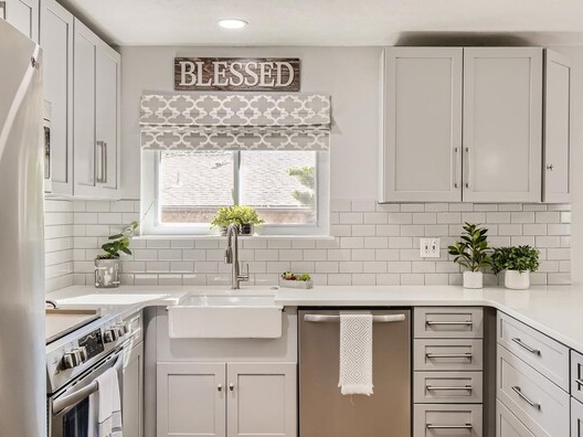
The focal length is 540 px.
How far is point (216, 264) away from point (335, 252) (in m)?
0.73

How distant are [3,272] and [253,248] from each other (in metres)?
2.22

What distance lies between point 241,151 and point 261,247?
2.05ft

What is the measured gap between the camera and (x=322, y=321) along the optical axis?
2752 mm

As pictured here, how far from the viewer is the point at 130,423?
2.60 meters

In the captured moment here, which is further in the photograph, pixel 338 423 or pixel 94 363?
pixel 338 423

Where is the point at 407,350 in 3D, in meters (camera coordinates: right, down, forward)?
(0.60, 0.68, 2.76)

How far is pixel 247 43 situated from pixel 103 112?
941 mm

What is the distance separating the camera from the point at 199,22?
2.93 m

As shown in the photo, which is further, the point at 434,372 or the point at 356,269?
the point at 356,269

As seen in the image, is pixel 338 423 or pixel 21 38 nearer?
pixel 21 38

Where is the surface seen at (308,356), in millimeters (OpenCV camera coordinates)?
(88, 711, 2774)

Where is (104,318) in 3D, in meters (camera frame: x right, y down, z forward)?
(-0.78, 0.42, 2.27)

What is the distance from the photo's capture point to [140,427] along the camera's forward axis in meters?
2.78

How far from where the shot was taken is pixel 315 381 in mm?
2774

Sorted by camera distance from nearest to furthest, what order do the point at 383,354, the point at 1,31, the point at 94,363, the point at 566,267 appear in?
the point at 1,31
the point at 94,363
the point at 383,354
the point at 566,267

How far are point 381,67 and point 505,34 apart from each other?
28.5 inches

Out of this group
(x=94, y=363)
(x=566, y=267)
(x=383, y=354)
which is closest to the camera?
(x=94, y=363)

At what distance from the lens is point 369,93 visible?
3.33m

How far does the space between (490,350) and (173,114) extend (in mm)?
2240

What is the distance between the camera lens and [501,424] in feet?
8.53

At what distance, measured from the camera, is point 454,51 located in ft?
9.85

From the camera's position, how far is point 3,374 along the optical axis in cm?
115
